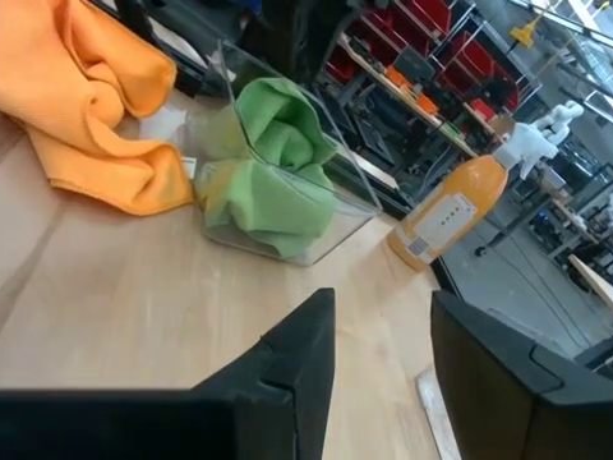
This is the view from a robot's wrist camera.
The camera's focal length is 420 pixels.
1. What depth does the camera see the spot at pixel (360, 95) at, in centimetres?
342.6 cm
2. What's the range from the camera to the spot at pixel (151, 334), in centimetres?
27.2 cm
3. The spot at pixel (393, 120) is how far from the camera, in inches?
138.5 in
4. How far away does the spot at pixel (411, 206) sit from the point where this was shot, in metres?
0.751 m
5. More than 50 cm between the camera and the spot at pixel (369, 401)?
nope
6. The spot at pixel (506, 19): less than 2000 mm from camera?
nope
